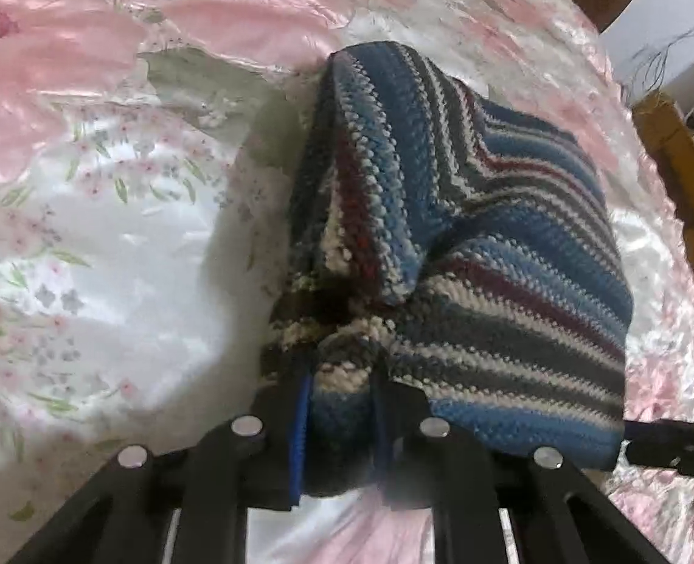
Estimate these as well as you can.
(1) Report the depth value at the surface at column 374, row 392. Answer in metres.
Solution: Close to 0.095 m.
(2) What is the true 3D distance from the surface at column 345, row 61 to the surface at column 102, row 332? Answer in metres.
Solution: Around 0.163 m.
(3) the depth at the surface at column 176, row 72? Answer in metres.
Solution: It's 0.157 m away.
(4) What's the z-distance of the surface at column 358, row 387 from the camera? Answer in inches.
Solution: Looks like 4.0 in.
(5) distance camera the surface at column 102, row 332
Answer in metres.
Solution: Depth: 0.105 m.
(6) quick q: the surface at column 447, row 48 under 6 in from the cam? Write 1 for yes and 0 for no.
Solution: 0
